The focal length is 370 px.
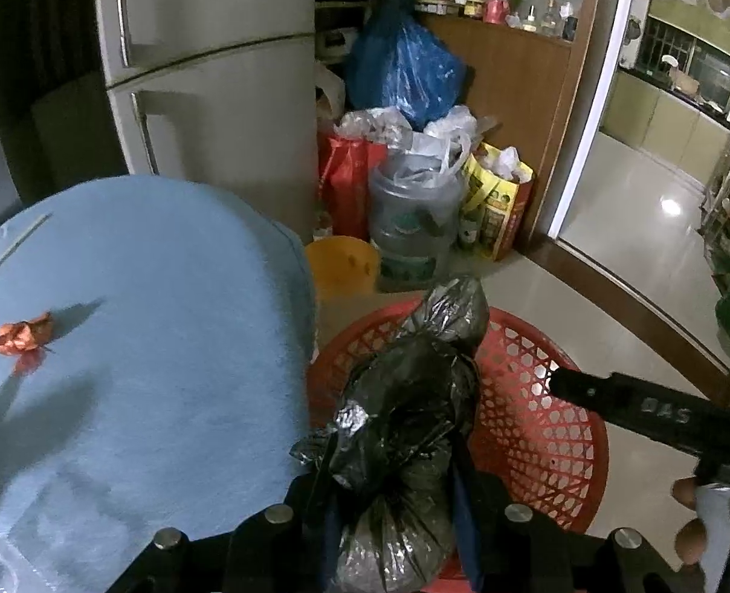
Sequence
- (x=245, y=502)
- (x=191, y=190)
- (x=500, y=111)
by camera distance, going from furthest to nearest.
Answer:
(x=500, y=111) → (x=191, y=190) → (x=245, y=502)

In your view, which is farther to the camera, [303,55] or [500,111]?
[500,111]

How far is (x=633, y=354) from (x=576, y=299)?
0.935 feet

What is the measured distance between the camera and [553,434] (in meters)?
0.292

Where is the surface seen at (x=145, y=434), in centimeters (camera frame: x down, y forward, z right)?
(8.3, 19.9, -14.5)

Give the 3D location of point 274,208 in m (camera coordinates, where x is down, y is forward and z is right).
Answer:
(-0.259, 1.037, -0.262)

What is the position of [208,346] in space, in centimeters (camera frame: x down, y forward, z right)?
(3.3, 24.9, -11.3)

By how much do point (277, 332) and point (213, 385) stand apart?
5.8 centimetres

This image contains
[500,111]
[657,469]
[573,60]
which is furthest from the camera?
[500,111]

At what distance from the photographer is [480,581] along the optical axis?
56 mm

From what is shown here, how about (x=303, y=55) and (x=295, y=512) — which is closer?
(x=295, y=512)

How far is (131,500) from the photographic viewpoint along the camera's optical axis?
0.548 feet

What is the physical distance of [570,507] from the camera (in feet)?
0.752

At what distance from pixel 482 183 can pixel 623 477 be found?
953 millimetres

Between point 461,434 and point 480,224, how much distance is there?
1.182 metres

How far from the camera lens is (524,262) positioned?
1288 mm

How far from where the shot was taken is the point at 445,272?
115.3cm

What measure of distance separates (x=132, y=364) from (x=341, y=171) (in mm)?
920

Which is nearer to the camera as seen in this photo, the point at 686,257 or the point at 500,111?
the point at 500,111

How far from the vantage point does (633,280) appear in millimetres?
1274

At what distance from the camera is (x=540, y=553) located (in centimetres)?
5.3

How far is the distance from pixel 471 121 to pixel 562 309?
700mm

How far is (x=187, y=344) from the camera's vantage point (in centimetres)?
25.0
